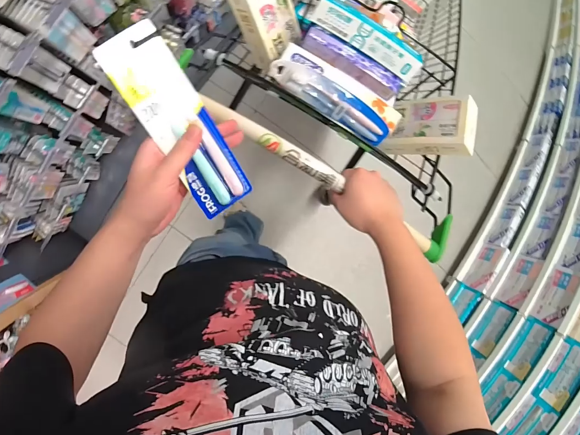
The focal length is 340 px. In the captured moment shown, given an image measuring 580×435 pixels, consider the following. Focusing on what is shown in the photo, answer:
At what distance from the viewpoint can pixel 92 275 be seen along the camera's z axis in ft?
0.96

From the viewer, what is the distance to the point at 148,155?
1.063ft

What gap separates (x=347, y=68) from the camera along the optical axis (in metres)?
0.58

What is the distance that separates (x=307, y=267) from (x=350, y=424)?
3.830ft

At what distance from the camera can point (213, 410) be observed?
0.20 meters

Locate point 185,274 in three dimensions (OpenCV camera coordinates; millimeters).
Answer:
(-179, 98, 562)

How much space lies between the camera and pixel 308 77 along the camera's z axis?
0.54 meters

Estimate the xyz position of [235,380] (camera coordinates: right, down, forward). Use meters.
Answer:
(-0.037, 0.123, 0.233)

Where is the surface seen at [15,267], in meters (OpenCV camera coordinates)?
(-0.743, 0.129, 0.697)

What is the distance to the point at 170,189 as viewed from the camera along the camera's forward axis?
32.6 centimetres

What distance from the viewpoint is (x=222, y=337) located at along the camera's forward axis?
1.015 feet

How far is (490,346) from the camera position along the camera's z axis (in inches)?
42.27

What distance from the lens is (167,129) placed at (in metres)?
0.34

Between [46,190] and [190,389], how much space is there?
0.86 meters

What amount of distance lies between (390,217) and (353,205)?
58 mm

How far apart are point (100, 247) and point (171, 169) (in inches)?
4.26

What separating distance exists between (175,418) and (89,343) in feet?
0.63
